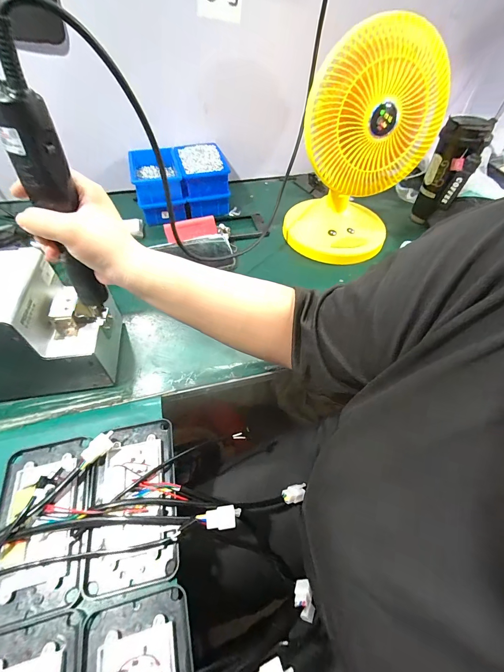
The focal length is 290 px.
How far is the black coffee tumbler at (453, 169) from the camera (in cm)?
58.1
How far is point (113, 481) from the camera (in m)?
0.304
